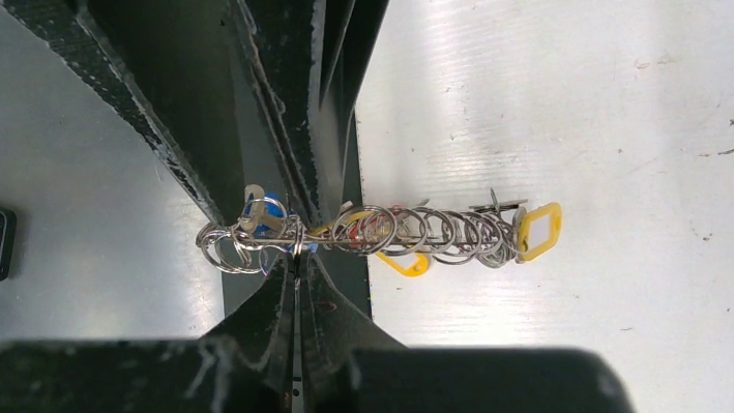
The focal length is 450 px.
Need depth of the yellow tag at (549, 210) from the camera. 30.1 cm
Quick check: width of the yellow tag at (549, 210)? 2.8 cm
